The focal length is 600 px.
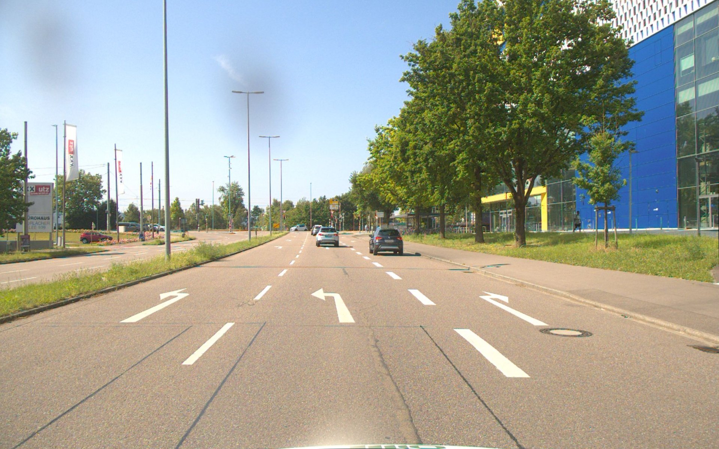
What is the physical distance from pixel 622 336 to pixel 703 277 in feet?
25.1

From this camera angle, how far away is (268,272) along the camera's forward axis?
19.7 m

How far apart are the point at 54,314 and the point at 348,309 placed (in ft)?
16.4

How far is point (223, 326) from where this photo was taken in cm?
920

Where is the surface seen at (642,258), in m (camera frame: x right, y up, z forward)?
(9.14, -1.20, 19.97)

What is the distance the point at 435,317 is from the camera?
10.2 meters

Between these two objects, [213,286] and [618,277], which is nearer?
[213,286]

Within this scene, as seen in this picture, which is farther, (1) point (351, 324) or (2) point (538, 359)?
(1) point (351, 324)

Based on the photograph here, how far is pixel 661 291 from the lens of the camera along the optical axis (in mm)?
13021

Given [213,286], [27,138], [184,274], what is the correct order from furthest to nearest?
[27,138] > [184,274] > [213,286]

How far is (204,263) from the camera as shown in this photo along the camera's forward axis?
24.1 m

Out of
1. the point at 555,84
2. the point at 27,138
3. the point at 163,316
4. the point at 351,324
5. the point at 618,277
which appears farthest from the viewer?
the point at 27,138

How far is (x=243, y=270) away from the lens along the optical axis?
20300 millimetres

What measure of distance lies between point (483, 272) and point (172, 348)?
1490 centimetres

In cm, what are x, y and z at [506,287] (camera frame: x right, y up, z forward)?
(370, -166, 1588)

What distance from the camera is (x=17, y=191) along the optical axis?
5347 cm

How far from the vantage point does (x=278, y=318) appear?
1001cm

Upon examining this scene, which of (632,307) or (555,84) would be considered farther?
(555,84)

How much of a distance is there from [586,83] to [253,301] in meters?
28.7

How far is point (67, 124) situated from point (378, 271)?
153ft

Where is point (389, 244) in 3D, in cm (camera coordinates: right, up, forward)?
(136, -129, 3388)

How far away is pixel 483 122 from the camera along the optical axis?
3532 centimetres

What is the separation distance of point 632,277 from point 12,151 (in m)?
45.1
